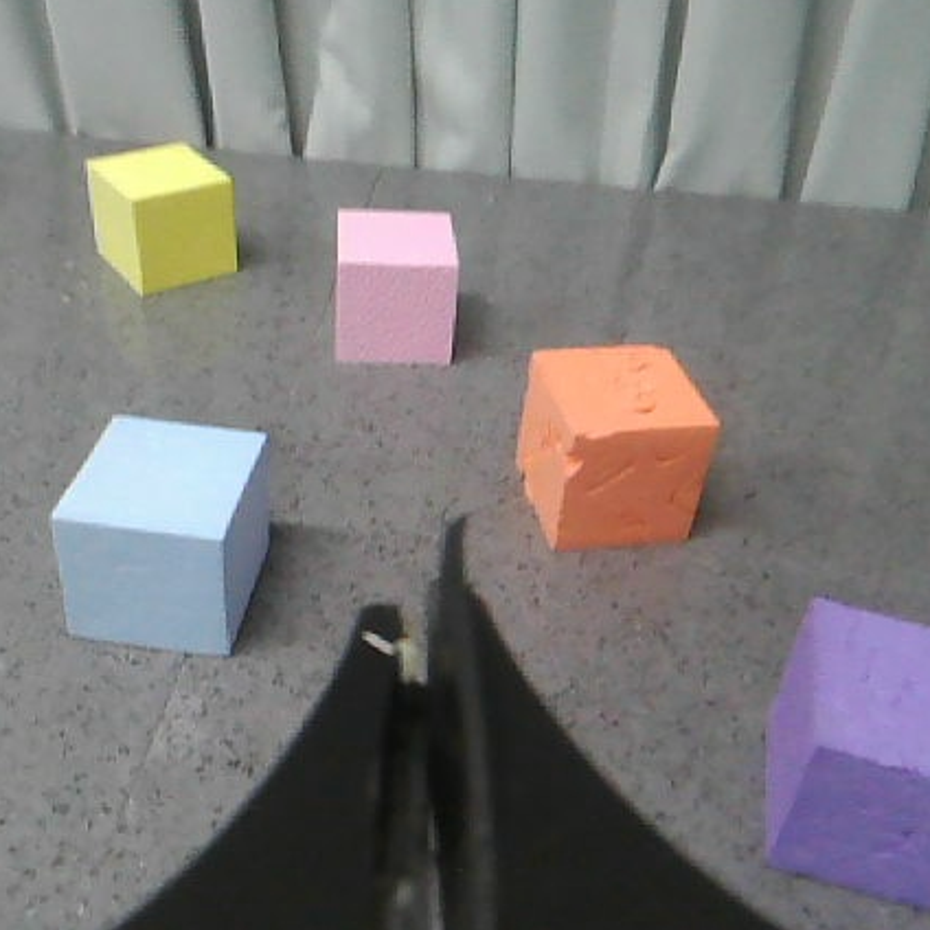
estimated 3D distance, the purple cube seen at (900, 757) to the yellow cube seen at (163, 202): 44 cm
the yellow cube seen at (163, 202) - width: 9 cm
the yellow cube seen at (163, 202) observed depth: 58 cm
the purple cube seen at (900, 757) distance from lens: 30 cm
